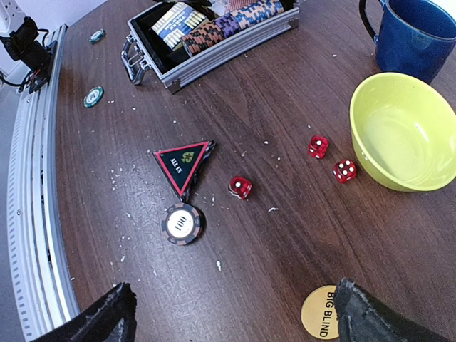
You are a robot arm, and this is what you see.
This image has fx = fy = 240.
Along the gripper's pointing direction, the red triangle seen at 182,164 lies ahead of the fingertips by 15 cm.
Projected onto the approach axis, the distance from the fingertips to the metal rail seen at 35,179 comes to 20 cm.
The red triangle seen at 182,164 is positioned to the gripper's left.
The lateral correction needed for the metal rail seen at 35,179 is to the left.
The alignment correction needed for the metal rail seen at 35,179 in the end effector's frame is 31 cm left and 5 cm down.
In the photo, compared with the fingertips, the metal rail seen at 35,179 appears higher.
